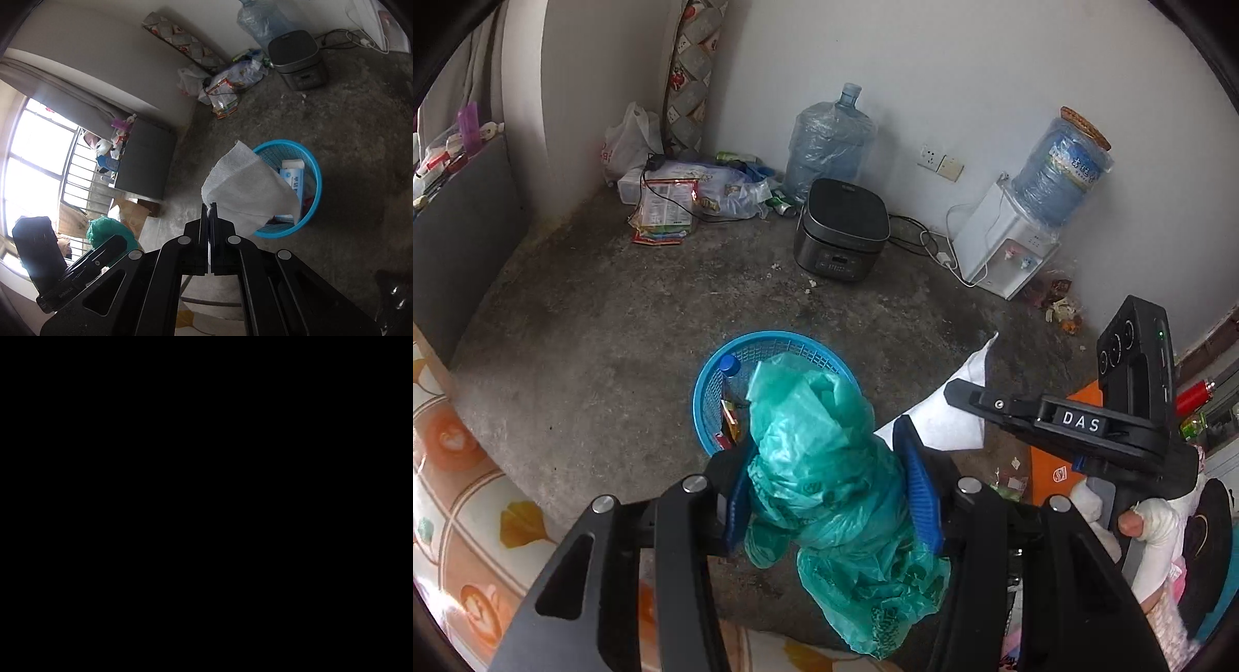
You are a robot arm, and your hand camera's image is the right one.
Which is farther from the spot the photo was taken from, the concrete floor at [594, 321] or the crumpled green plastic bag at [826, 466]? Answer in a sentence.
I think the concrete floor.

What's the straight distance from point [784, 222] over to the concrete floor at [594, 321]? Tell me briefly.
0.669 m

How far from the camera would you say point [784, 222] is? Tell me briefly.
Maybe 0.996 m.

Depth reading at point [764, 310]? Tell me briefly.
0.788 m from the camera.

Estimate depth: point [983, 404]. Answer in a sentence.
The camera is 0.177 m from point [983, 404].

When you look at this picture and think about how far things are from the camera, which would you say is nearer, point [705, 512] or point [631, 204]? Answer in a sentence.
It's point [705, 512].

